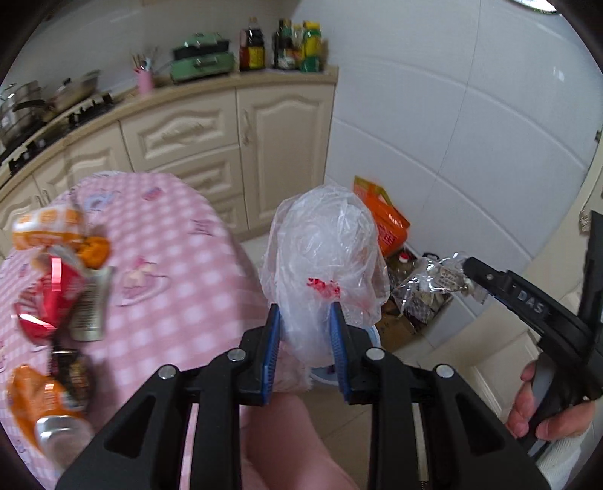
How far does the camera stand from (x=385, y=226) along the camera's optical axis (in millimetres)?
825

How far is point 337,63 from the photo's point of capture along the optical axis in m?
0.703

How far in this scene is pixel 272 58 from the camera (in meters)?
0.778

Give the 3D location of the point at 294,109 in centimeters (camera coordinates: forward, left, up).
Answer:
(78.4, 3.5, 55.8)

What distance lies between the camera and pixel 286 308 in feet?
0.384

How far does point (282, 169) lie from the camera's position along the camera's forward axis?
0.973 meters

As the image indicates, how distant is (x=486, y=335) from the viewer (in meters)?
0.482

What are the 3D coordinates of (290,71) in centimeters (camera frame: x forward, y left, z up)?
(73.3, 5.6, 73.6)

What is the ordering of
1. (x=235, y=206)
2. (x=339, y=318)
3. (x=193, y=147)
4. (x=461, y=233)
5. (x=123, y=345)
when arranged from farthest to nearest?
(x=235, y=206) → (x=193, y=147) → (x=461, y=233) → (x=123, y=345) → (x=339, y=318)

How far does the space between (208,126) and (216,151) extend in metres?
0.107

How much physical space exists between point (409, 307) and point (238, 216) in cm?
80.0

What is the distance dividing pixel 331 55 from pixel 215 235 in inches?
37.81

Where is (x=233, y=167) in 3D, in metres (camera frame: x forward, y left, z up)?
(0.841, 0.274, 0.330)

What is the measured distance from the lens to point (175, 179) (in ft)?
0.908

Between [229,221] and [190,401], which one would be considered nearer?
[190,401]

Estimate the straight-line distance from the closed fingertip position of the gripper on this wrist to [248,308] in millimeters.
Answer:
60

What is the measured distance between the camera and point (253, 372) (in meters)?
0.073

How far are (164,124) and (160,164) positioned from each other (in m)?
0.150

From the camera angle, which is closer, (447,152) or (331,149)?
(447,152)

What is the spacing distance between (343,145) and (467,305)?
79.8cm

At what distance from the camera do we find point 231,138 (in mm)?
750

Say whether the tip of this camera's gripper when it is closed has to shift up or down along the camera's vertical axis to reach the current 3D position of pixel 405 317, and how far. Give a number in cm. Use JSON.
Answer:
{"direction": "down", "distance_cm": 16.9}

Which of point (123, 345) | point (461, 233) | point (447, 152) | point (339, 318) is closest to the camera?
point (339, 318)

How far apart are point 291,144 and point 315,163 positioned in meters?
0.179

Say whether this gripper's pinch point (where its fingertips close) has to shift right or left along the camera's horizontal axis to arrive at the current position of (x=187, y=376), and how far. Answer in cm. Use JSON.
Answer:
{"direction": "left", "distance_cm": 4.2}

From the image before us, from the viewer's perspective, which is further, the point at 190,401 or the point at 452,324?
the point at 452,324

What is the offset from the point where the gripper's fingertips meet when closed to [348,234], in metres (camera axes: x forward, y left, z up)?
(0.002, -0.026, 0.045)
